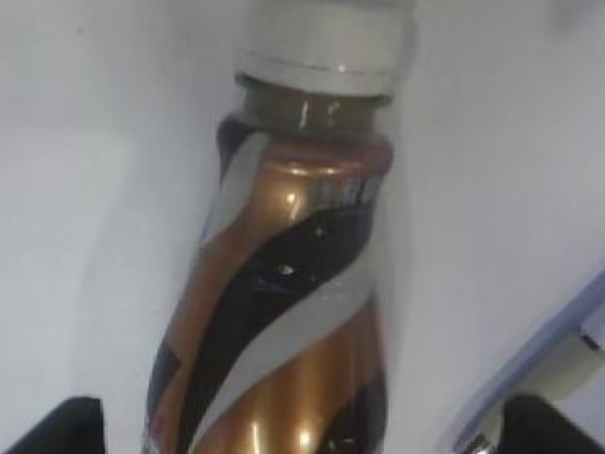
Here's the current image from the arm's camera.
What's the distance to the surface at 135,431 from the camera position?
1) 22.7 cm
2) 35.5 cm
1) 22.7 cm
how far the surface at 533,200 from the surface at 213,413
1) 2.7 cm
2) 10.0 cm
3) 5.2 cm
2) 10.0 cm
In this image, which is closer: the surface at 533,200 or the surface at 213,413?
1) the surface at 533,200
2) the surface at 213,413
2) the surface at 213,413
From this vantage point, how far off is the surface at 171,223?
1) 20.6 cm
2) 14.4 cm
1) 20.6 cm
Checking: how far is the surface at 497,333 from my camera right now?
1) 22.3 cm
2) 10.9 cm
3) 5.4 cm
1) 22.3 cm
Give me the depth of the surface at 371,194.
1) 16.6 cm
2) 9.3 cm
1) 16.6 cm
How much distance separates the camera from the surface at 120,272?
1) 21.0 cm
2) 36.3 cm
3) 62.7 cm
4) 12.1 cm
1) 21.0 cm
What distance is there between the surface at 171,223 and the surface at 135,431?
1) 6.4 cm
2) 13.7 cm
1) 6.4 cm
